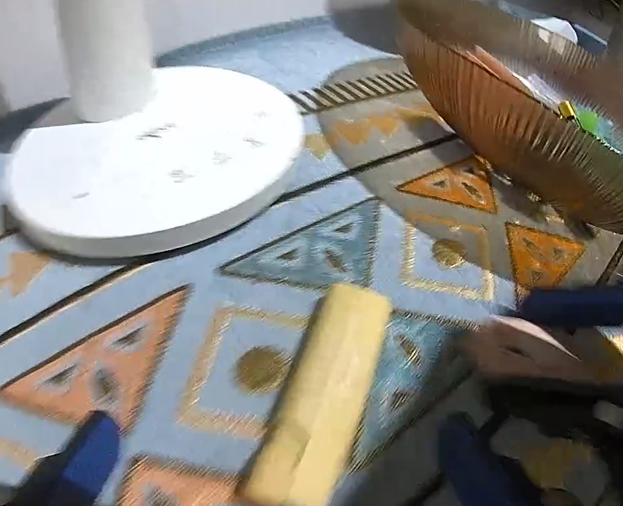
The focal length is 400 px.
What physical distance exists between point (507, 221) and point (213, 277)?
152 millimetres

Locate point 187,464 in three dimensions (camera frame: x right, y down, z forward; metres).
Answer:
(-0.036, 0.062, 0.103)

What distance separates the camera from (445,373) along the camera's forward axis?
0.134 m

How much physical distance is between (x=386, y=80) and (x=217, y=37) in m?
0.134

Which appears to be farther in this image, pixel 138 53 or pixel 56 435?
pixel 138 53

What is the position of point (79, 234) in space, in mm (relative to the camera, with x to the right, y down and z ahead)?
(-89, -9, 137)

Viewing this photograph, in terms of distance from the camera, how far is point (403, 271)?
16.2 centimetres

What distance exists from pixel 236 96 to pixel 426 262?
0.135 m

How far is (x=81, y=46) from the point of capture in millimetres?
155

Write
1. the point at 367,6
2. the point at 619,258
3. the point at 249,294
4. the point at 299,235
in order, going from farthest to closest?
the point at 367,6 > the point at 619,258 > the point at 299,235 > the point at 249,294

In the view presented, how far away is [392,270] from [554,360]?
0.242ft

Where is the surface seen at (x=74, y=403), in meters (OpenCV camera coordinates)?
(-0.078, 0.048, 0.109)

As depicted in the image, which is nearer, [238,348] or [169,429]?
[169,429]

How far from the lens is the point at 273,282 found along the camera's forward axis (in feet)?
0.497

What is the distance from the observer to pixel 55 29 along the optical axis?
7.52 inches

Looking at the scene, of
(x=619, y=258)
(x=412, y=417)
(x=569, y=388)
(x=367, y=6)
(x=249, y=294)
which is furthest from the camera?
(x=367, y=6)

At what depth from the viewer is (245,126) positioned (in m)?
0.191

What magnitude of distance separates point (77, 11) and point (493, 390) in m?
0.234

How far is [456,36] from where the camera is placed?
0.940 ft

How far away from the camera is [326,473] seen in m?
0.096

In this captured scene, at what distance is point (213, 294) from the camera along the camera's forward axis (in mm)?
145

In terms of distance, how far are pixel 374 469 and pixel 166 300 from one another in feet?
0.307

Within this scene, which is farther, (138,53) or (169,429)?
(138,53)
